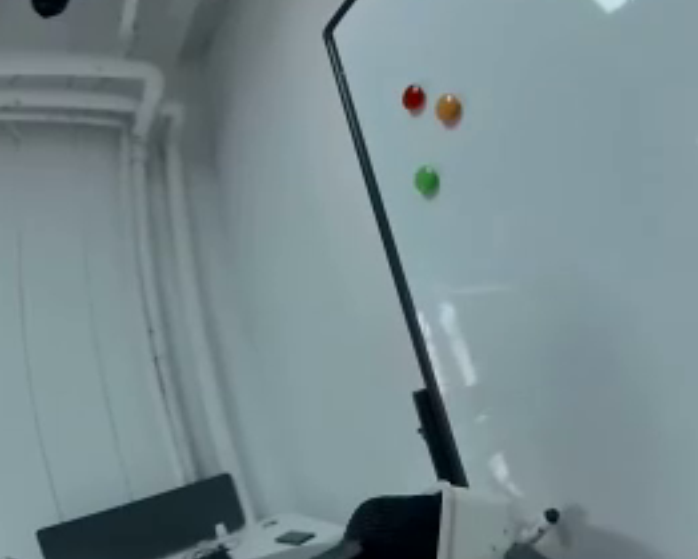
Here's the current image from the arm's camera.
Point column 115, row 131 appears at a camera distance of 2.00 meters.
Point column 286, row 307 lies at roughly 1.59 meters from the camera.
Point column 659, row 280 has a depth from the camera of 0.24 meters.
Along the optical axis, point column 230, row 187 is offset behind point column 275, row 14 by 0.41 meters.
